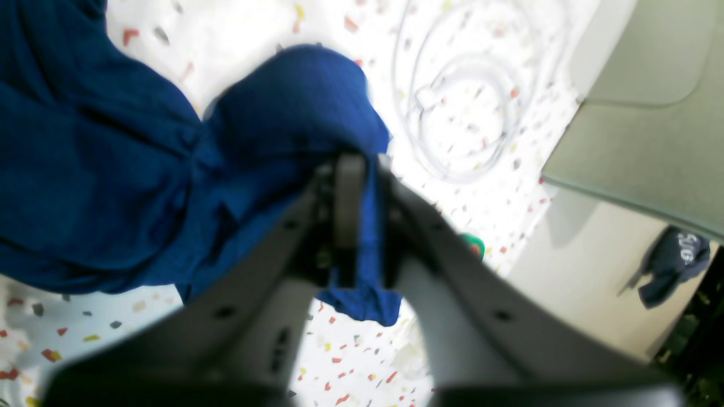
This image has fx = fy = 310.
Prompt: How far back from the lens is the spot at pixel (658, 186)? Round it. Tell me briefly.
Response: From where the picture was taken, the spot at pixel (658, 186) is about 30cm away.

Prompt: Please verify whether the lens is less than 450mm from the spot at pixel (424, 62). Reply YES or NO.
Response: YES.

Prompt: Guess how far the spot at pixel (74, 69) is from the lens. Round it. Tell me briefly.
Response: The spot at pixel (74, 69) appears at a camera distance of 17cm.

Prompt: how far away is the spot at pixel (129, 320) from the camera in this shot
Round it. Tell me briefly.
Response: The spot at pixel (129, 320) has a depth from the camera of 23cm.

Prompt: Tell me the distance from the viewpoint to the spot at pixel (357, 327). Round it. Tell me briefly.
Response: In this image, the depth of the spot at pixel (357, 327) is roughly 34cm.

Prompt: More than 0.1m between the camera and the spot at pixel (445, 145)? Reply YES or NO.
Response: YES.

